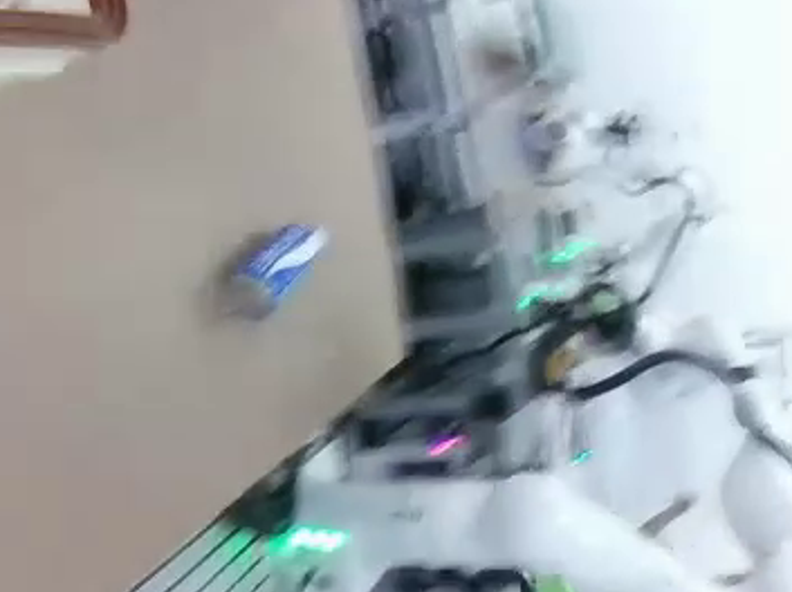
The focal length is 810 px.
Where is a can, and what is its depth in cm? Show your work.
Pixel: (270, 272)
Edge pixels: (258, 246), (296, 284)
Apparent size = √((296 - 258)² + (284 - 246)²) = 54 px
Actual size ≈ 5.1 cm
Depth = focal length · actual size / apparent size = 810 · 5.1 / 54 = 76.5 cm
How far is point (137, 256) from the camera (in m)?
0.652
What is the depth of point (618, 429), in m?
2.855
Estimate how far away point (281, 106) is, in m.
0.876
